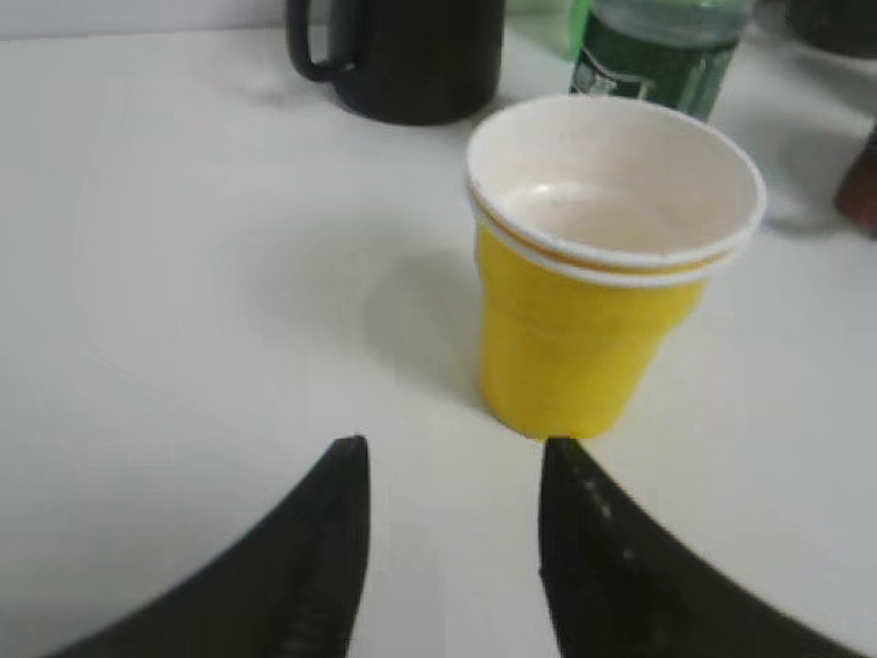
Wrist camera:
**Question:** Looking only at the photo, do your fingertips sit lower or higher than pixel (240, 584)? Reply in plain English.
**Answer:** The fingertips are higher in the photo.

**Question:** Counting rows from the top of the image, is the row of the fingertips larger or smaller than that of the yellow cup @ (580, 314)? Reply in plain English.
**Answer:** The row number is larger for the fingertips.

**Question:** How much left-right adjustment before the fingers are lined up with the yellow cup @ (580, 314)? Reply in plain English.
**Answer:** Approximately 0.030 m right.

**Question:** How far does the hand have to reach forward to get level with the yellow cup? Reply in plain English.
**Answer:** That'd be 0.045 m.

